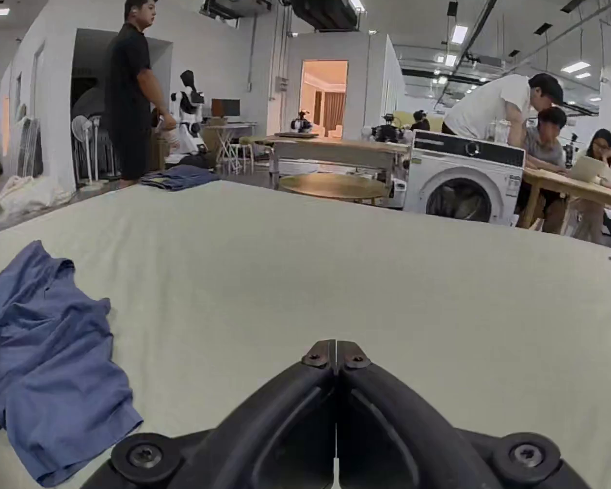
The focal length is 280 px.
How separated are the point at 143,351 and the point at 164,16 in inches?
218.19

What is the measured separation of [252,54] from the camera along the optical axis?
206.26 inches

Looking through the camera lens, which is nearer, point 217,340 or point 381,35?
point 217,340

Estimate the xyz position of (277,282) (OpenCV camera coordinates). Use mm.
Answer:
(-47, 62, 452)

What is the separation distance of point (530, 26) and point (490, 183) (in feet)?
28.621

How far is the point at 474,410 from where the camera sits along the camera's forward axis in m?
0.220

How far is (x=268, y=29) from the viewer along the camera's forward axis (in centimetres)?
489.0

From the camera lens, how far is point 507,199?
1110mm

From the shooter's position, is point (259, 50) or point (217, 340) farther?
point (259, 50)

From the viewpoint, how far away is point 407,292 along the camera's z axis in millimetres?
431

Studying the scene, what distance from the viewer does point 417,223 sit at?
76.4cm

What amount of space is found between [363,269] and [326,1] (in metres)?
5.585

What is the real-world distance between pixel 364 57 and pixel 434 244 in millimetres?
6146

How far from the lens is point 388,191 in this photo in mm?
1634

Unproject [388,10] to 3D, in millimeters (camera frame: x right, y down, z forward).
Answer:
(2187, -6635, 5672)

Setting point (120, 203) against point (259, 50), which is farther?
point (259, 50)

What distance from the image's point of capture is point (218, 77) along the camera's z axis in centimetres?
491.2

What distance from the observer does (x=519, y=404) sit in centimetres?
21.0

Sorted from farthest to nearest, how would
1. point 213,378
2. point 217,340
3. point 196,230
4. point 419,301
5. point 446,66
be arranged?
point 446,66, point 196,230, point 419,301, point 217,340, point 213,378

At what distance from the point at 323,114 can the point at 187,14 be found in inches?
154.22

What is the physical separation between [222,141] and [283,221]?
4.296m

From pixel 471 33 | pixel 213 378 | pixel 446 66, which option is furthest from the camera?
pixel 446 66

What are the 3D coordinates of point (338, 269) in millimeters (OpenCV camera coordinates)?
(59, 46, 499)
